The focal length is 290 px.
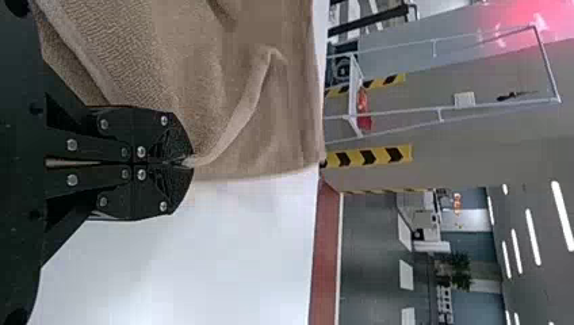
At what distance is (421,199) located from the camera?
250.31 inches

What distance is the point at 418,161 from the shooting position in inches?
82.27

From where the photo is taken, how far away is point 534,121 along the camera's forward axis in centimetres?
172.6

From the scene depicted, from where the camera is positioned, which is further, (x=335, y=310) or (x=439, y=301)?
(x=439, y=301)

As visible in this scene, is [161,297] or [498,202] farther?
[498,202]

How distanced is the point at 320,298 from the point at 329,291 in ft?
0.704

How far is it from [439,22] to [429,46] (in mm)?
301

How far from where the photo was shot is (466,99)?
1.963 meters

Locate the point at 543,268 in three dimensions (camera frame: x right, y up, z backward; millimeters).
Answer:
(5428, -2317, -6278)

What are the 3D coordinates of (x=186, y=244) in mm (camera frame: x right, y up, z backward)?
(-92, -73, -257)

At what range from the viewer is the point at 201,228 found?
27.4 centimetres

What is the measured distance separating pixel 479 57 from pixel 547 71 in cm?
50.5

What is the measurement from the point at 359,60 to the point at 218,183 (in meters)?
2.368

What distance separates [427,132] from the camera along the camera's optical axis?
6.576ft

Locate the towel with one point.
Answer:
(203, 73)

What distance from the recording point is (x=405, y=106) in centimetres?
216.4

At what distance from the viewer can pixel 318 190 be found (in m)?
2.624

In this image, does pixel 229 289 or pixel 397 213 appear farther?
pixel 397 213
